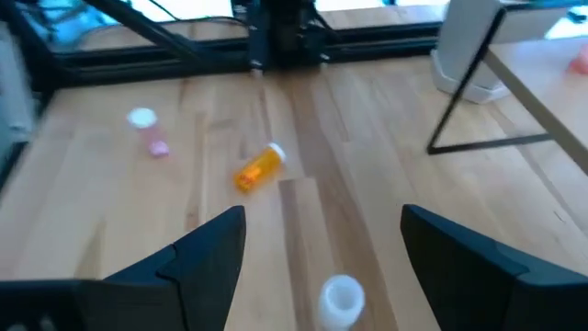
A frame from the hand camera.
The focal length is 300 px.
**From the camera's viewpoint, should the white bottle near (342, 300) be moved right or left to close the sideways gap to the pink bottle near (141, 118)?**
left

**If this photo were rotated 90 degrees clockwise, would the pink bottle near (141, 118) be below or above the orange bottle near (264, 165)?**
above

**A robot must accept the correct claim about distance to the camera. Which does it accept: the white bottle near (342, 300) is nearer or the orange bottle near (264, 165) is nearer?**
the white bottle is nearer

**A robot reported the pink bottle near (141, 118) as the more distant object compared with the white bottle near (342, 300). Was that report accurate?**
yes

